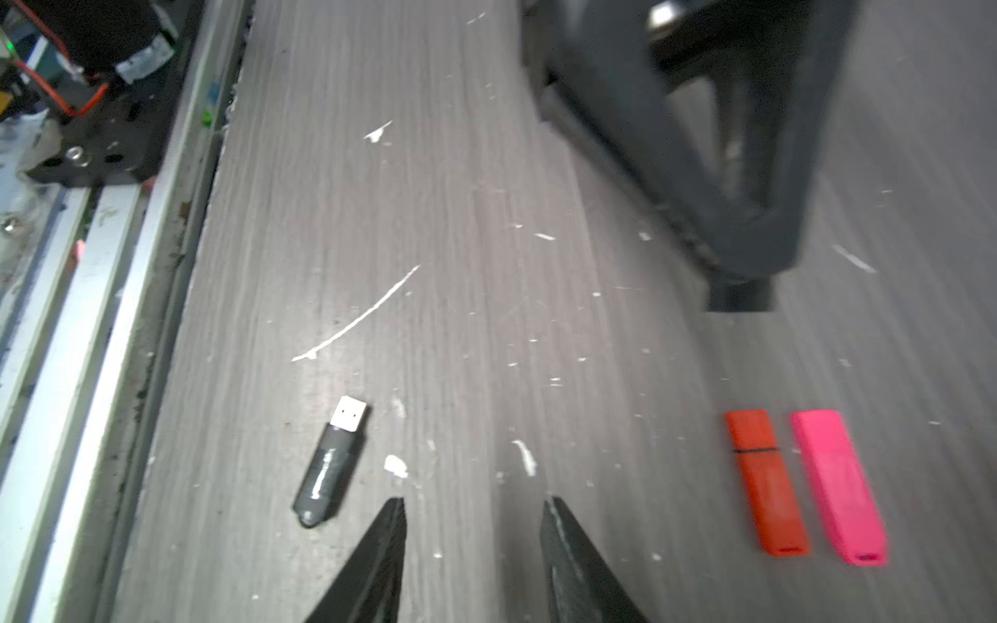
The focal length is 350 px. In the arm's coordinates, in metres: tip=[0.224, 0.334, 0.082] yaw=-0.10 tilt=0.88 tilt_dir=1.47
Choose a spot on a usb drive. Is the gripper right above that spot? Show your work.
Usb drive: pixel (323, 485)
Where the gripper would land: (479, 500)
Error right in the picture ≈ -0.068 m
Error up in the picture ≈ 0.005 m
Picture right, in the arm's axes = (cos(yaw), sin(yaw)) = (cos(-0.10), sin(-0.10)) = (0.995, -0.100)
Picture up, in the arm's axes = (-sin(yaw), cos(yaw)) = (0.100, 0.995)
Move = error right · picture right + error up · picture up = -0.068 · (0.995, -0.100) + 0.005 · (0.100, 0.995) = (-0.067, 0.012) m
New position = tip + move = (0.224, 0.334) + (-0.067, 0.012) = (0.157, 0.346) m
Distance to move = √((-0.067)² + 0.012²) = 0.068 m
Lined up (within 0.02 m)? 0.068 ≥ 0.02, so no
